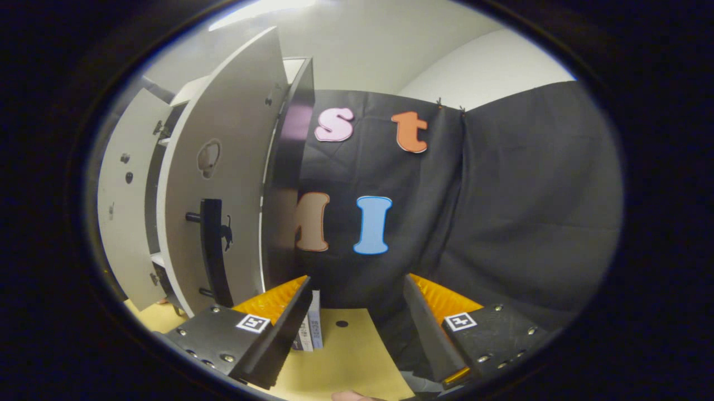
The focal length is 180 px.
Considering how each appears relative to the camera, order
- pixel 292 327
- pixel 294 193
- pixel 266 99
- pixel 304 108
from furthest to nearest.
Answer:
pixel 294 193 > pixel 304 108 > pixel 266 99 > pixel 292 327

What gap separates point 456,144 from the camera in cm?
82.9

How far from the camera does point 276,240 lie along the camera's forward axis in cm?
41.6

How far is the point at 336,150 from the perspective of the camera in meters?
0.831

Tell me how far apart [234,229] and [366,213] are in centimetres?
64.9

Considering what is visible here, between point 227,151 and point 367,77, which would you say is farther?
point 367,77

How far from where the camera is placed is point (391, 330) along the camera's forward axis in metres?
0.895

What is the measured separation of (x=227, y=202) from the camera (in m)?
0.222

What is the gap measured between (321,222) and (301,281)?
0.705m

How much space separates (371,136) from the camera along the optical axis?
2.749 feet

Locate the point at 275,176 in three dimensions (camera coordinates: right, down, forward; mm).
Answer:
(-184, -71, 365)

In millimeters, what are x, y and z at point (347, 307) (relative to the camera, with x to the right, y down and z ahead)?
(-62, 651, 848)

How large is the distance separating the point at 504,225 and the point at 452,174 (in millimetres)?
404

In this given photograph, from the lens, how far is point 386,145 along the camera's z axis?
0.838 meters

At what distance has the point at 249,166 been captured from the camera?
0.911ft

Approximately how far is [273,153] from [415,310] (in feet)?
1.251

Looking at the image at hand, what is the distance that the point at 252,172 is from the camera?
29.5cm

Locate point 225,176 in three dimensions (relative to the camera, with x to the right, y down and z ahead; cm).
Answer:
(-19.6, -4.7, 20.8)

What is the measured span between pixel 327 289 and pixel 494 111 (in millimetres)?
1418

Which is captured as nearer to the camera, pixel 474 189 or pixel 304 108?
pixel 304 108

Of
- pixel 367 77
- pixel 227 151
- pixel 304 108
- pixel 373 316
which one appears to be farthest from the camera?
pixel 367 77

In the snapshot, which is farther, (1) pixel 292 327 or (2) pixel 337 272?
(2) pixel 337 272

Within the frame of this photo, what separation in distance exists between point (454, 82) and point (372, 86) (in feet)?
3.943
